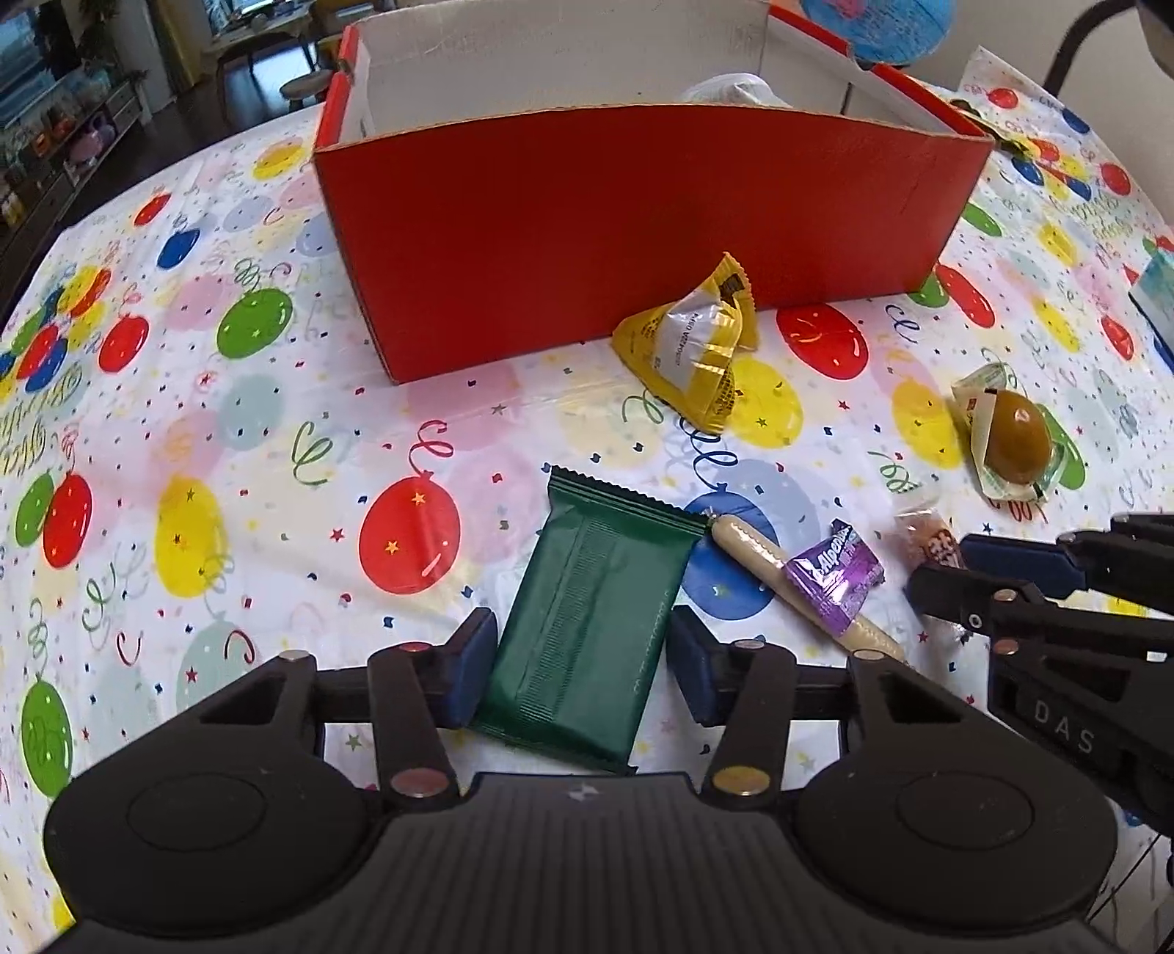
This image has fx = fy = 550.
Q: Imagine someone sliding the brown sweet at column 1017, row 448 over to the green packet. Right or left, in the image?
A: left
Q: Getting the red box at column 519, row 187 to the brown sweet means moving it which way on screen, right or left?
A: right
Q: is the green packet narrow enough for a gripper opening of 2.8 cm? Answer yes or no.
A: no
Q: In the image, should the red box at column 519, row 187 move up or down to reach the brown sweet?
A: down
Q: Which way does the green packet have to go in the picture to reach the red box at column 519, row 187? Up or down?
A: up
